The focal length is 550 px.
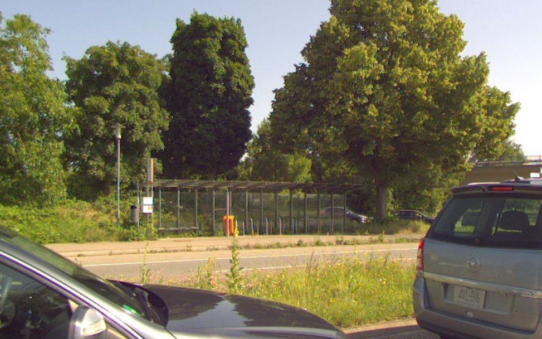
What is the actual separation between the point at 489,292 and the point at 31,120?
2532 cm

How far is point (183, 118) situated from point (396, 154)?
13.1 metres

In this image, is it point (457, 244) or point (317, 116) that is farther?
point (317, 116)

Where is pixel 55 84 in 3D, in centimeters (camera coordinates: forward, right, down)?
(2465, -967, -367)

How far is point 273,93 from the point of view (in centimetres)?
3140

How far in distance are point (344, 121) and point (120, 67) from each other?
12.5 m

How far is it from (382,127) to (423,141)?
188 inches

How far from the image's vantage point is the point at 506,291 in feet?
14.0

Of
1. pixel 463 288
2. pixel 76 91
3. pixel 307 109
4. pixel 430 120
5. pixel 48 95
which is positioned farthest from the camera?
pixel 307 109

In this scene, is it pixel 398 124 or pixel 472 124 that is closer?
pixel 472 124

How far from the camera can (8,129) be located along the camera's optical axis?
29.1 m

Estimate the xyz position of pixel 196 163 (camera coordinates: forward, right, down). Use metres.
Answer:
(34.07, -4.63, -0.33)

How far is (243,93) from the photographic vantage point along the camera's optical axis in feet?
114

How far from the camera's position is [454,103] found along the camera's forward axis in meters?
27.9

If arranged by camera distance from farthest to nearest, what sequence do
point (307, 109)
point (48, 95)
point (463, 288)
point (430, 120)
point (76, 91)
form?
1. point (307, 109)
2. point (76, 91)
3. point (430, 120)
4. point (48, 95)
5. point (463, 288)

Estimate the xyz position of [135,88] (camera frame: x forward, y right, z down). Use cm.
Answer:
(3159, -779, -444)

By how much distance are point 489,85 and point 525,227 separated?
98.8ft

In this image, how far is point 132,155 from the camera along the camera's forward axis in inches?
1284

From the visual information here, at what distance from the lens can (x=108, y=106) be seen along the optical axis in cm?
2910

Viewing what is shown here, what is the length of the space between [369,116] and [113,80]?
550 inches

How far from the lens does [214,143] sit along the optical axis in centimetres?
3320

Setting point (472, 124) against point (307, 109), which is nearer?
point (472, 124)

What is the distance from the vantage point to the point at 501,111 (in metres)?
30.9
